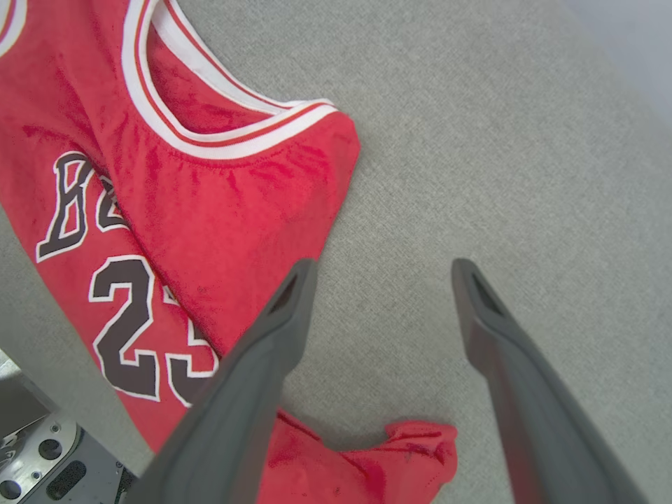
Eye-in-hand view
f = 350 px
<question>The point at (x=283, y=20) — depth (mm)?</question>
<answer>240</answer>
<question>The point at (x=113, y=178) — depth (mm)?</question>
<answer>220</answer>
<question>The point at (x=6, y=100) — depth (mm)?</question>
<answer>220</answer>
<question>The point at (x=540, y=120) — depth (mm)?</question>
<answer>247</answer>
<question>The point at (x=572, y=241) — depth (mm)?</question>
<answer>241</answer>
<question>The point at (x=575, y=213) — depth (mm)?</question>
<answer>243</answer>
